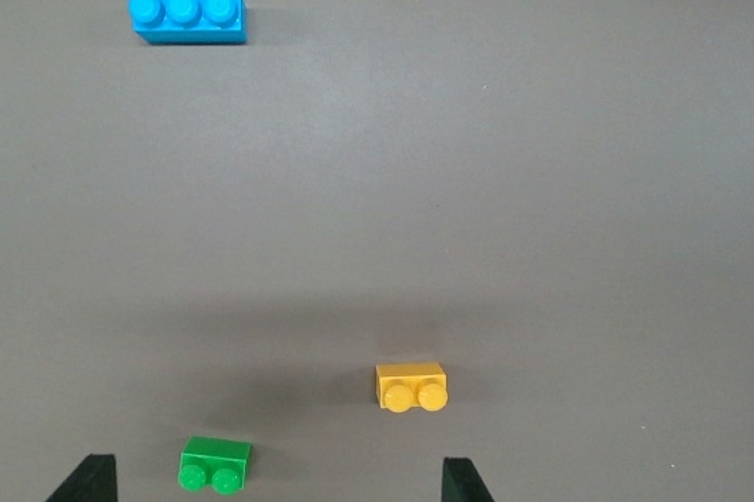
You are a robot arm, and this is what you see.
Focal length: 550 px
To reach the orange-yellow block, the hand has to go right.
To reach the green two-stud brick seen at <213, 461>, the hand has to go left.
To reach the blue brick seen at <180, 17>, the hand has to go left.
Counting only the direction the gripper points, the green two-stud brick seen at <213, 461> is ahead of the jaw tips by 35 cm.
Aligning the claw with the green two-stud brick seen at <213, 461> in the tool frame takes 9 cm left and 16 cm down.
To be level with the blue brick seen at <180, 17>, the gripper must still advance 32 cm.
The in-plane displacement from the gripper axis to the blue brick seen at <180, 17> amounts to 11 cm left and 24 cm up.
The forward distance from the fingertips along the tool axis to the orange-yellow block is 34 cm.
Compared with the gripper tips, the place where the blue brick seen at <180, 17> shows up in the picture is higher.
